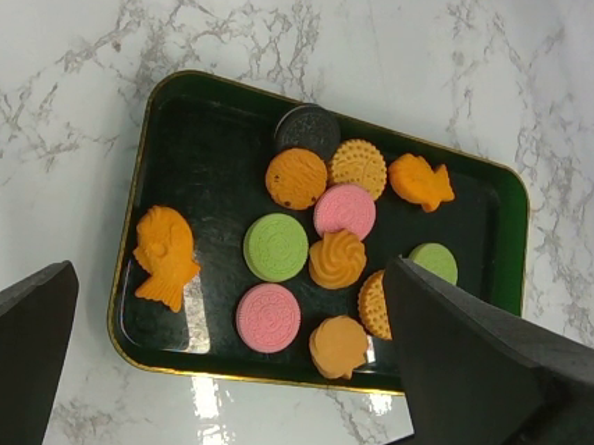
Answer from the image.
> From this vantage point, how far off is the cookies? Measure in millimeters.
364 millimeters from the camera.
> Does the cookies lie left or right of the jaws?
My answer: right.
